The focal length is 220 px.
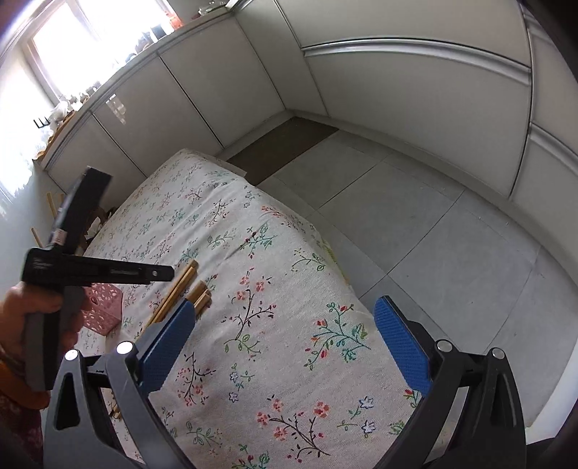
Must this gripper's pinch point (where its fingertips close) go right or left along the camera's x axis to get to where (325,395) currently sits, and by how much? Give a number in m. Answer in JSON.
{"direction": "right", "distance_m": 0.025}

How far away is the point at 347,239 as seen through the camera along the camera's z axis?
1.839 ft

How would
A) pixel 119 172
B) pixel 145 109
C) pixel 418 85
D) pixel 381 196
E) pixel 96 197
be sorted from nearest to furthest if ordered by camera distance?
pixel 96 197 → pixel 418 85 → pixel 381 196 → pixel 145 109 → pixel 119 172

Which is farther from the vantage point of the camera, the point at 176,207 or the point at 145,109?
the point at 145,109

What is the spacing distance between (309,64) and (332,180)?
0.454 m

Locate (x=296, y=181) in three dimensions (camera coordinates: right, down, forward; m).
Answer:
(0.042, -0.206, 0.782)

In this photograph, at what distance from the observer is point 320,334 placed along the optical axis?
147mm

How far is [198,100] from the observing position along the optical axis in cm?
83.6

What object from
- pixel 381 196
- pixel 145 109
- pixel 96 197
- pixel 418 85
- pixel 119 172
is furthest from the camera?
pixel 119 172

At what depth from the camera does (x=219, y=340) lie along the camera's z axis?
17.9 centimetres

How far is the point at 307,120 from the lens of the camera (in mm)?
1056

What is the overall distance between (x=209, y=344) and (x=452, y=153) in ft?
2.062

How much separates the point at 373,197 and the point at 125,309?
2.114 feet

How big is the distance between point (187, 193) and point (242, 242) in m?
0.227

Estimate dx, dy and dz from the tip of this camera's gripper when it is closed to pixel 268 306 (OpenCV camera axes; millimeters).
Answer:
(-15, 20, 50)

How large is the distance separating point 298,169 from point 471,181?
607mm

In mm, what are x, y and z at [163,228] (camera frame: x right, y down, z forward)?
(-215, -19, 354)

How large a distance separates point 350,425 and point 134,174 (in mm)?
1179

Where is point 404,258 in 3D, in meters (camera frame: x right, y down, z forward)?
(0.278, 0.045, 0.463)

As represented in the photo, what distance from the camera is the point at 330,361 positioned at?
0.132 meters

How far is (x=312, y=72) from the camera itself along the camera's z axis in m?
0.651

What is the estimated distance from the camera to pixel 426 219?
48.6cm

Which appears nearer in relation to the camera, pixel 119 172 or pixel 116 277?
pixel 116 277

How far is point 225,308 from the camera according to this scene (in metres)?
0.196

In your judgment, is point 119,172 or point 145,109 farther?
point 119,172

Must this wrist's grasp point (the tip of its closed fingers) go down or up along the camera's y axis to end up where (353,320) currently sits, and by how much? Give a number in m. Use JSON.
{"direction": "down", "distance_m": 0.021}

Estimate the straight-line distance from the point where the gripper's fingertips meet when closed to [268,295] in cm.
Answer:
5.9
